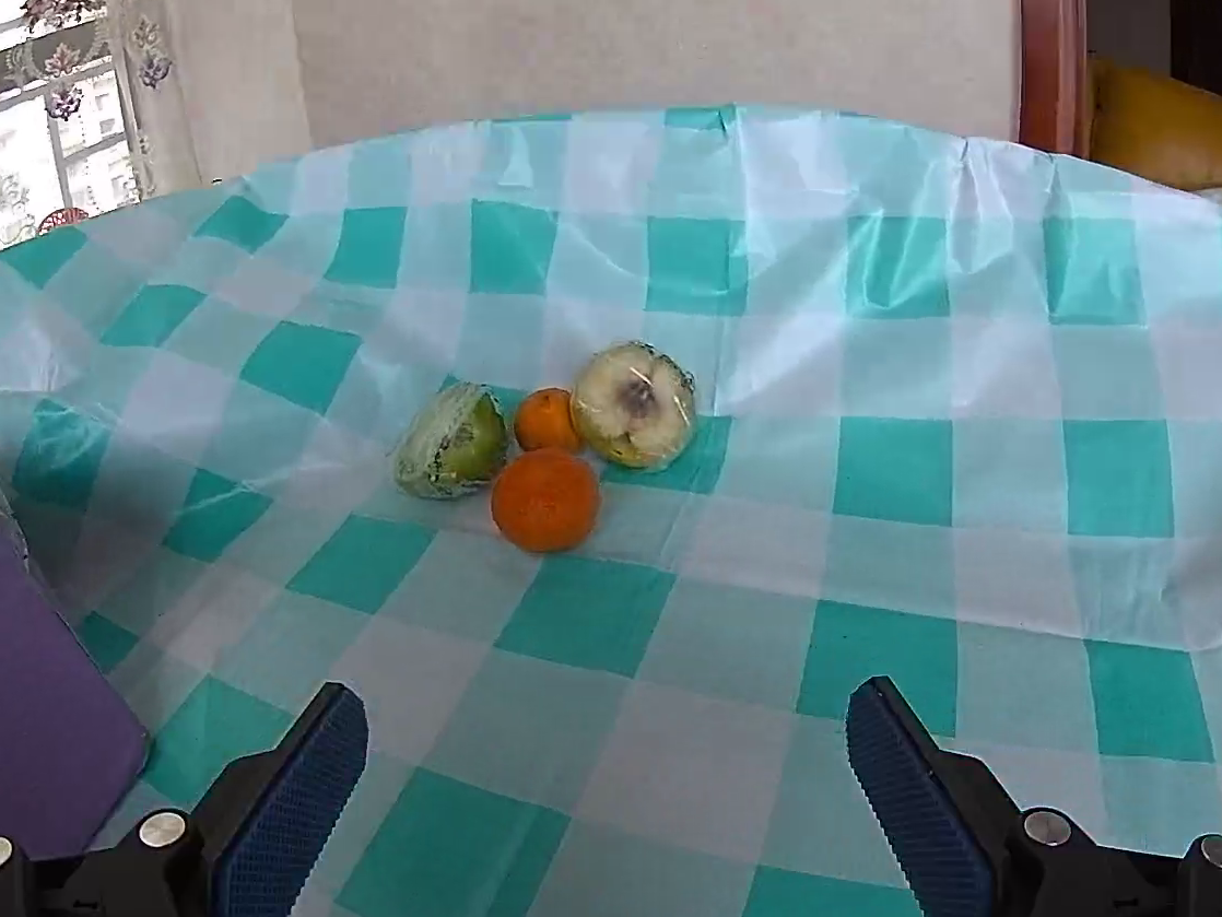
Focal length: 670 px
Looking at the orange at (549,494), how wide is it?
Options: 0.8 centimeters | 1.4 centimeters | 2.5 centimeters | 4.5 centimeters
4.5 centimeters

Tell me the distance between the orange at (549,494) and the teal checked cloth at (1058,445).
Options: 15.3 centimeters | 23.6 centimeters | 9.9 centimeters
23.6 centimeters

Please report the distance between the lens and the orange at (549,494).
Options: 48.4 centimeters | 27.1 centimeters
27.1 centimeters

